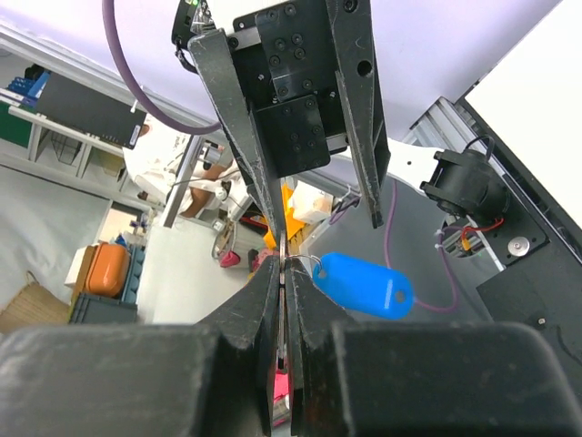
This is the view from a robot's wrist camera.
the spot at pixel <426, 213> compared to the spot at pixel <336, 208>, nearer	the spot at pixel <426, 213>
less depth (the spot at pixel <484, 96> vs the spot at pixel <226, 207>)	the spot at pixel <484, 96>
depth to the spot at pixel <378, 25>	64 centimeters
